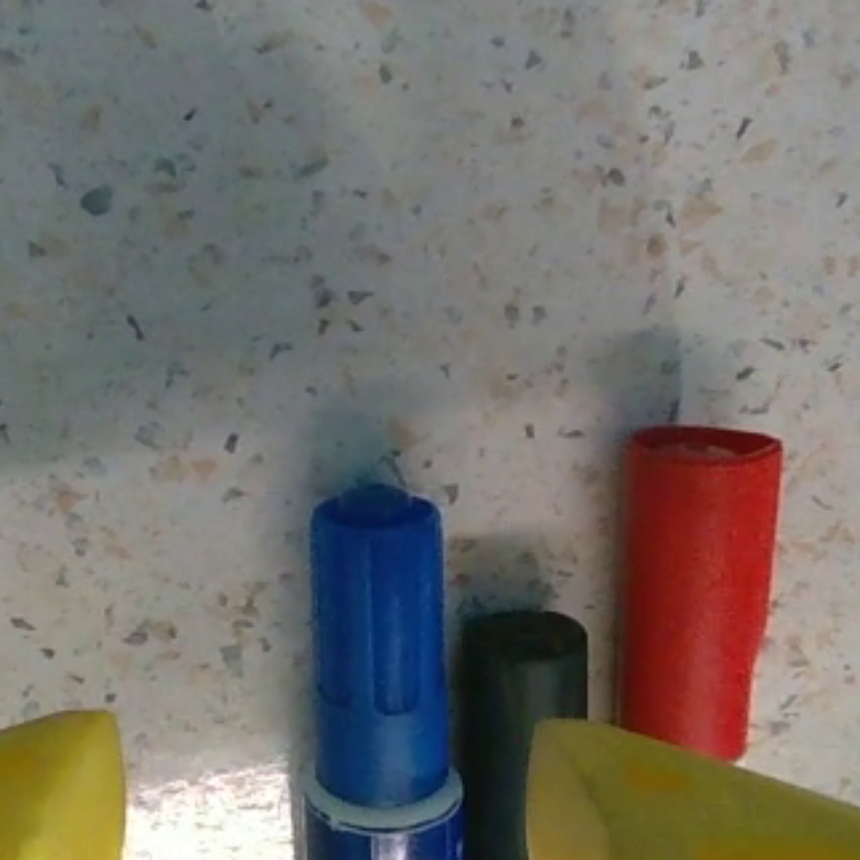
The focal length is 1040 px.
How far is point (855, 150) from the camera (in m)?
0.124
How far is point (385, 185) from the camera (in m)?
0.119
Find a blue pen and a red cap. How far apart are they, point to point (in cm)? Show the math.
Blue pen: pixel (383, 799), depth ≈ 11.6 cm
Red cap: pixel (698, 484), depth ≈ 11.6 cm
Gap in the image plane ≈ 5.0 cm
Depth gap = 11.6 − 11.6 = 0.0 cm
Straight-line distance = √(gap in the image plane² + depth gap²) = √(5.0² + 0.0²) = 5.0 cm
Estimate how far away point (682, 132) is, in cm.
12.1
